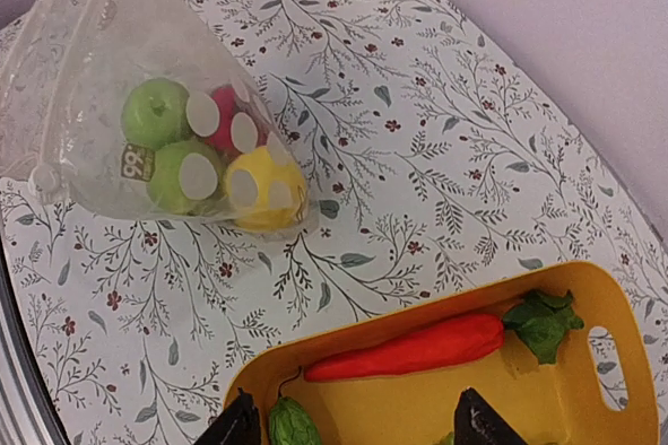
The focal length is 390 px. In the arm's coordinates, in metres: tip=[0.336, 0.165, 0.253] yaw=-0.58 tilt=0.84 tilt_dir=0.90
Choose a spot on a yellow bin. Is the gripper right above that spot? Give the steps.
Yellow bin: pixel (373, 422)
Spot straight below the gripper: (330, 379)
Offset right in the image ≈ 0.037 m
Offset up in the image ≈ -0.042 m
Image right, in the arm's axes = (cos(yaw), sin(yaw)) = (cos(-0.58), sin(-0.58)) = (0.836, -0.548)
Image up, in the arm's axes = (-sin(yaw), cos(yaw)) = (0.548, 0.836)
Move = offset right × image right + offset up × image up = 0.037 × (0.836, -0.548) + (-0.042) × (0.548, 0.836) = (0.008, -0.055) m
New position = tip + move = (0.336, 0.165) + (0.008, -0.055) = (0.344, 0.110) m
Distance to move = √(0.008² + (-0.055)²) = 0.056 m
Lined up (within 0.02 m)? 0.056 ≥ 0.02, so no
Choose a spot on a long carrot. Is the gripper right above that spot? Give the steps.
Long carrot: pixel (460, 339)
Spot straight below the gripper: (330, 379)
Offset right in the image ≈ 0.107 m
Offset up in the image ≈ 0.028 m
Image right, in the arm's axes = (cos(yaw), sin(yaw)) = (cos(-0.58), sin(-0.58)) = (0.836, -0.548)
Image up, in the arm's axes = (-sin(yaw), cos(yaw)) = (0.548, 0.836)
Move = offset right × image right + offset up × image up = 0.107 × (0.836, -0.548) + 0.028 × (0.548, 0.836) = (0.105, -0.035) m
New position = tip + move = (0.336, 0.165) + (0.105, -0.035) = (0.441, 0.130) m
Distance to move = √(0.105² + (-0.035)²) = 0.111 m
Lined up (within 0.02 m)? 0.111 ≥ 0.02, so no
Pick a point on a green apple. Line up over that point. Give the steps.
Green apple: pixel (154, 121)
Spot straight below the gripper: (330, 379)
Offset right in the image ≈ -0.106 m
Offset up in the image ≈ 0.138 m
Image right, in the arm's axes = (cos(yaw), sin(yaw)) = (cos(-0.58), sin(-0.58)) = (0.836, -0.548)
Image up, in the arm's axes = (-sin(yaw), cos(yaw)) = (0.548, 0.836)
Move = offset right × image right + offset up × image up = -0.106 × (0.836, -0.548) + 0.138 × (0.548, 0.836) = (-0.013, 0.173) m
New position = tip + move = (0.336, 0.165) + (-0.013, 0.173) = (0.323, 0.338) m
Distance to move = √((-0.013)² + 0.173²) = 0.173 m
Already lined up (within 0.02 m)? 0.173 ≥ 0.02, so no
